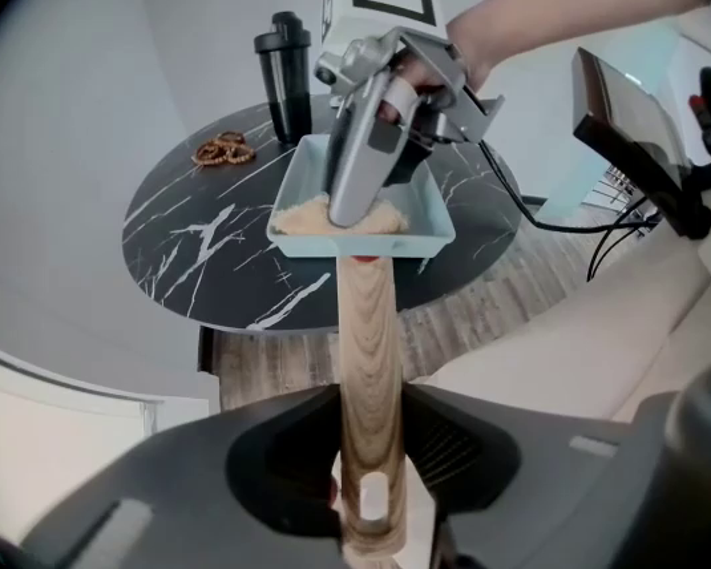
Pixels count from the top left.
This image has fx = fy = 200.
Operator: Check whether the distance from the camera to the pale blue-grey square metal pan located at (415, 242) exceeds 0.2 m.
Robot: No
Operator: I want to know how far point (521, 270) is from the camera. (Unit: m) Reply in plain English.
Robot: Looks like 1.027 m.
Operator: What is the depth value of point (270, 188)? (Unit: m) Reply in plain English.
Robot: Estimated at 0.245 m.
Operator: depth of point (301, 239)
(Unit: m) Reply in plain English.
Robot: It's 0.155 m away.
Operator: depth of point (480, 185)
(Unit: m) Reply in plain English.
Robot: Close to 0.260 m.
